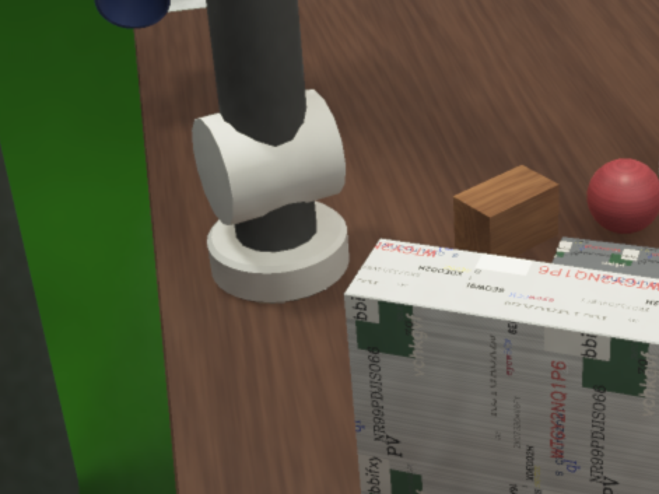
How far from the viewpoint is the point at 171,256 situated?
1149mm

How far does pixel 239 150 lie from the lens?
40.15 inches

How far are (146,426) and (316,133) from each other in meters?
1.09

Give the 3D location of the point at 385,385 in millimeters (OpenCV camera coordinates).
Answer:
(34, 83, 825)

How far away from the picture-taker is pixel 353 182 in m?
1.23

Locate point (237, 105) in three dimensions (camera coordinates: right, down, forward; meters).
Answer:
(-0.067, -0.104, 1.013)

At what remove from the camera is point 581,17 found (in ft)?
4.92

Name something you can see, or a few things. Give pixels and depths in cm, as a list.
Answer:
- ball [624,196]: 108.6 cm
- block [507,213]: 108.2 cm

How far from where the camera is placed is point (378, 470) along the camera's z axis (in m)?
0.87

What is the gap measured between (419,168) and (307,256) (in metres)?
0.21

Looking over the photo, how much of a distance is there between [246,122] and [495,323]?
322mm

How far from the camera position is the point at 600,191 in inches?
43.18

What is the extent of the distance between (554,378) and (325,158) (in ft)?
1.08

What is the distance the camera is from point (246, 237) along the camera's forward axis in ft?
3.54

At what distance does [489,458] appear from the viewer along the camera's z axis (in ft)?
2.71
